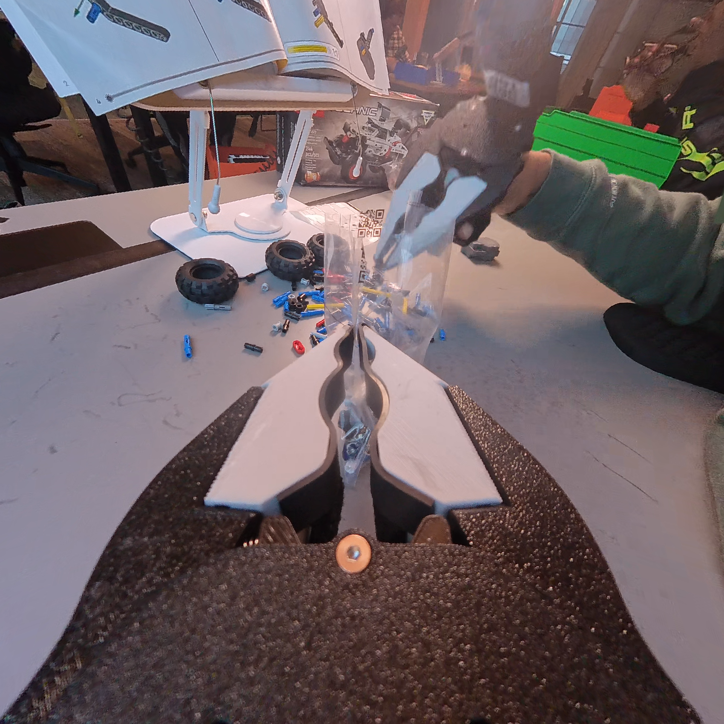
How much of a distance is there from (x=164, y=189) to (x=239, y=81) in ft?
0.953

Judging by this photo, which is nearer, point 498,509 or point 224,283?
point 498,509

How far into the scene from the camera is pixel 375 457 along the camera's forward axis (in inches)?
2.93

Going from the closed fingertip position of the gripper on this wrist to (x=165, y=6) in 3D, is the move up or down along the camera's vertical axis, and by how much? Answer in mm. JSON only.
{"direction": "up", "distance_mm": 221}

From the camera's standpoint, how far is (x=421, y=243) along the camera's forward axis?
217 millimetres

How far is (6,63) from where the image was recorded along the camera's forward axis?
1343mm

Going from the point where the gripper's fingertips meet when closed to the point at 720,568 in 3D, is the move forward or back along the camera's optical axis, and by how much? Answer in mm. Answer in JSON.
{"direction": "forward", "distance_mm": 53}

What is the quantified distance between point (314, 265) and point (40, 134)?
3.375m

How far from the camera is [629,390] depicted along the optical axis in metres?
0.317

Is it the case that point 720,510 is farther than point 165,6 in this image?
Yes

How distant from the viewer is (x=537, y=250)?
53.5 centimetres

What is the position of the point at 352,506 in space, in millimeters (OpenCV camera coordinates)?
(-6, 93, 196)

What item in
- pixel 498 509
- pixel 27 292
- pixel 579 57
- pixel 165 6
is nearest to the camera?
pixel 498 509

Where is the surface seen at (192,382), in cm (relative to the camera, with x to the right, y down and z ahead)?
(-13.4, 1.6, 23.9)

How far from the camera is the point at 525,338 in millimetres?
352

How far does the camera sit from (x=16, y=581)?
0.479 feet

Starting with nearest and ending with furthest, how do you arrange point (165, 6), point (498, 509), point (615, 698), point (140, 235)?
point (615, 698)
point (498, 509)
point (165, 6)
point (140, 235)

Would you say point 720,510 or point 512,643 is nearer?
point 512,643

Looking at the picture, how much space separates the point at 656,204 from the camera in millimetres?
311

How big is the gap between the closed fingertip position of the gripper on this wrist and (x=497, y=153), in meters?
0.210

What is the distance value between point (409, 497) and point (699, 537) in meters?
0.293

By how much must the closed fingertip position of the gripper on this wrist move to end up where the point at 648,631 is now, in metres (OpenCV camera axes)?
(0.165, 0.169, 0.022)

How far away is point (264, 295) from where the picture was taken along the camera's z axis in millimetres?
328

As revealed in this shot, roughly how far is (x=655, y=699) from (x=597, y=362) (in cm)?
38.0

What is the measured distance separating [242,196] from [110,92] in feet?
0.993

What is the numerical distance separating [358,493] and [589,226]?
1.177ft

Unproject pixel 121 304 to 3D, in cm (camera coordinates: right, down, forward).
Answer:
(-22.4, -5.3, 28.3)
